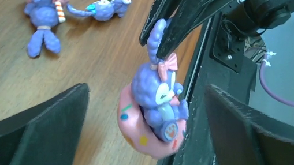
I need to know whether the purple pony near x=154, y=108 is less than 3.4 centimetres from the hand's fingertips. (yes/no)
Yes.
